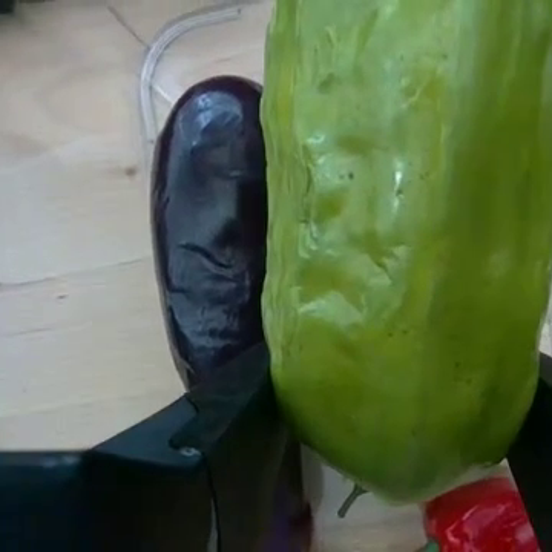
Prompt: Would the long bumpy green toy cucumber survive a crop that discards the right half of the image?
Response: no

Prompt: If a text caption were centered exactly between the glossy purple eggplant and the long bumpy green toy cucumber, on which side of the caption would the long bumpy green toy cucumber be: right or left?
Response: right

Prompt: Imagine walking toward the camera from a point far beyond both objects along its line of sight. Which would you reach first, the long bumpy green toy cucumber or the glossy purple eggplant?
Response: the glossy purple eggplant

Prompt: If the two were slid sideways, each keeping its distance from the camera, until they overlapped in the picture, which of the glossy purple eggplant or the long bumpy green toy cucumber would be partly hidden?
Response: the glossy purple eggplant

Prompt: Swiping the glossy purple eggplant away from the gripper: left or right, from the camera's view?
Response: left

